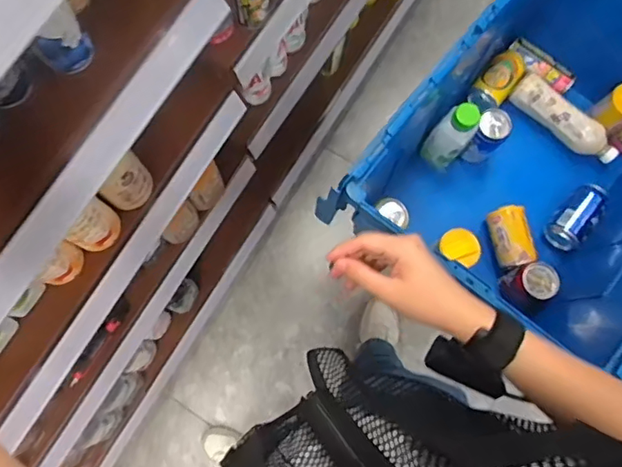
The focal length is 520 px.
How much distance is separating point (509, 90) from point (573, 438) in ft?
2.44

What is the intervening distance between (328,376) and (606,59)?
2.712ft

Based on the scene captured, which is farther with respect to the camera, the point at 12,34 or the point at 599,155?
the point at 599,155

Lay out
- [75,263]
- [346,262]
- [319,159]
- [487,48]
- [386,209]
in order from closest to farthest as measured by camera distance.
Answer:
[346,262] < [75,263] < [386,209] < [487,48] < [319,159]

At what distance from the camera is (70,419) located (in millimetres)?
894

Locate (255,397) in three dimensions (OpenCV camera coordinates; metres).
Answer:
(-0.145, 0.414, 1.318)

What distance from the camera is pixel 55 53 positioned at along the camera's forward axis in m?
0.45

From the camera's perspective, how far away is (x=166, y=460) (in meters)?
1.27

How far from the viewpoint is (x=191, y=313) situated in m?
1.24

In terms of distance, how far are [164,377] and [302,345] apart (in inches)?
13.77

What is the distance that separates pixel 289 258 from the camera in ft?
4.53

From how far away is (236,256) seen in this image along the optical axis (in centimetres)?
126.2

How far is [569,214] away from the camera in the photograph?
0.92 metres

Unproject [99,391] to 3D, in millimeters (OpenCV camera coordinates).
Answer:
(-391, 289, 934)

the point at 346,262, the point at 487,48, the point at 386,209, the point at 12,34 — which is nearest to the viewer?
the point at 12,34

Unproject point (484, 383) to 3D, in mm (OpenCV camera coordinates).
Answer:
(156, 135, 490)

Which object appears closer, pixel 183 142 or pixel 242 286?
pixel 183 142

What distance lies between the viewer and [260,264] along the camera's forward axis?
1378mm

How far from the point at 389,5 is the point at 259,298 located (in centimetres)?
84.8

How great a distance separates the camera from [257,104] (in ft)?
3.23

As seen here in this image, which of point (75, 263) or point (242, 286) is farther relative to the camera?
point (242, 286)

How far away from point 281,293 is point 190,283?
0.32 metres

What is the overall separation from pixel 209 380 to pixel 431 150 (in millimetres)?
804
